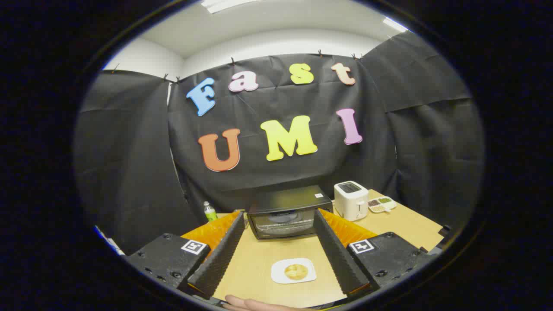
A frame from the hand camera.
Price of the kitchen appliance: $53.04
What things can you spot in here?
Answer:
Gripper jaws, table, bottle, black appliance, white appliance, white plate, colorful letters, black curtains, part of a hand
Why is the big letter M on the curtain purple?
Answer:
It isn't purple; the M is yellow.
Using depth, how far is the green bottle at (210, 211) from the point at (350, 200)?
Answer:
67.5 cm
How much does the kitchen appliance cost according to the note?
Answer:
The kitchen appliance costs $53.04.
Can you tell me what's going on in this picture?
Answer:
A fisheye view shows a gripper over a wooden table with a dark appliance and a white one, in front of black curtains hung with colorful letters.
